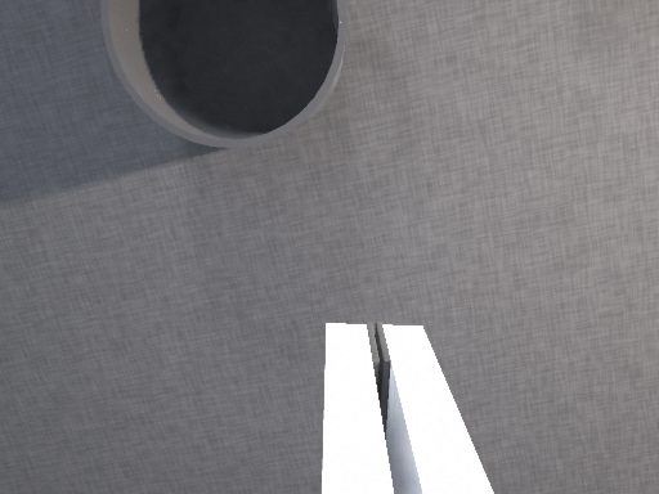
Quick one: gripper-relative move to the mug at [227, 63], all three components (cm)?
Left: 6.4 cm, up: 7.8 cm, forward: 18.8 cm.

Quick one: gripper-relative move to the surface at [644, 85], all three components (cm)?
Right: 16.0 cm, up: 6.7 cm, forward: 19.1 cm.

Quick one: gripper-relative move to the surface at [131, 79], all three components (cm)?
Left: 8.7 cm, up: 6.6 cm, forward: 11.0 cm.

